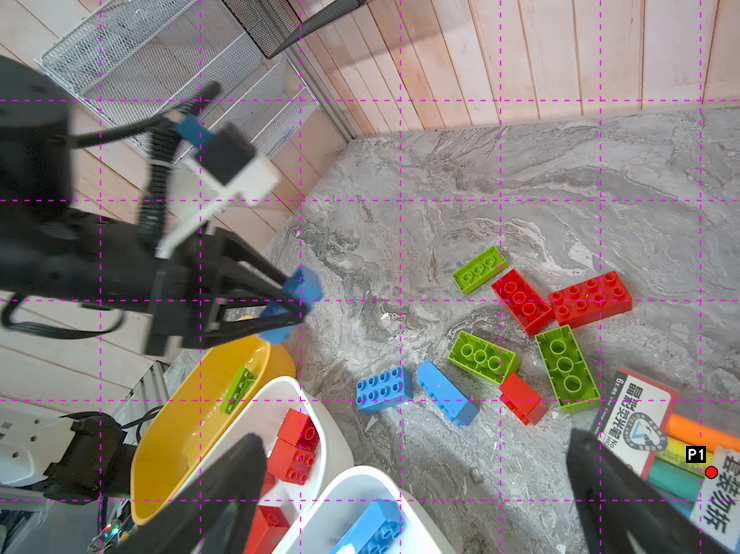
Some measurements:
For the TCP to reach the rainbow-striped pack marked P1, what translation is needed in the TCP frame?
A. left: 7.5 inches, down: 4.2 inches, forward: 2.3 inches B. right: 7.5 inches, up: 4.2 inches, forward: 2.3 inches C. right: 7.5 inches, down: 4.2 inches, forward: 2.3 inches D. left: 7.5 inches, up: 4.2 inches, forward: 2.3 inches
C.
